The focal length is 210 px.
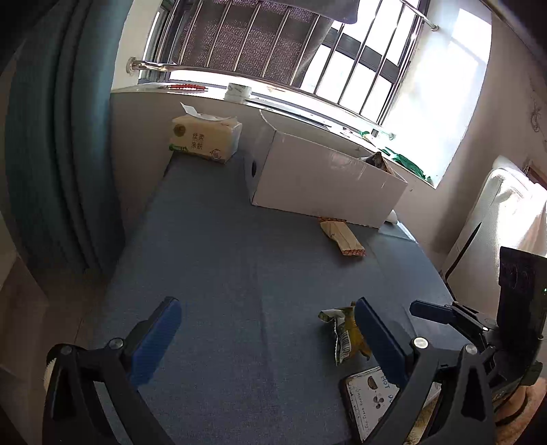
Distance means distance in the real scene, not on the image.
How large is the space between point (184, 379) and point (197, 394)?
15mm

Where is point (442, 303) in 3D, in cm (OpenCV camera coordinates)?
(33.1, 12.6, 28.7)

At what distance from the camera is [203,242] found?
0.232m

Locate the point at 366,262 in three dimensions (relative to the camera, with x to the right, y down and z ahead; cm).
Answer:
(15.1, 3.9, 30.2)

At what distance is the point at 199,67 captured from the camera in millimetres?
653

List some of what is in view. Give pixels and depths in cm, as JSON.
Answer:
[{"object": "box", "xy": [325, 174], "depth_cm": 29.9}, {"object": "tissue pack", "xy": [204, 136], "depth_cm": 36.7}, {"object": "packet", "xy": [343, 239], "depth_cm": 30.1}]

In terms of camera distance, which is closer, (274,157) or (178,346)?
(178,346)

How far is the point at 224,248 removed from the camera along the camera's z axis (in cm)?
23.5

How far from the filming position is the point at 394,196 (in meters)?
0.354

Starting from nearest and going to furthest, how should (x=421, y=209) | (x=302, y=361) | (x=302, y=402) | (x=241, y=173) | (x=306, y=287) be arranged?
1. (x=302, y=402)
2. (x=302, y=361)
3. (x=306, y=287)
4. (x=241, y=173)
5. (x=421, y=209)

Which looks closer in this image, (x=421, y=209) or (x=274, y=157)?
(x=274, y=157)

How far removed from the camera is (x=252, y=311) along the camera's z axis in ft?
0.609

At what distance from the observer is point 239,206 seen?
0.307 metres

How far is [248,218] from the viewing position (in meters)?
0.291

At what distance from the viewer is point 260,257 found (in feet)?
0.796

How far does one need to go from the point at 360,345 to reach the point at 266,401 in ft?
0.313

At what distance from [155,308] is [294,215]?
248 mm

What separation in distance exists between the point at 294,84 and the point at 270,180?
78.3 centimetres
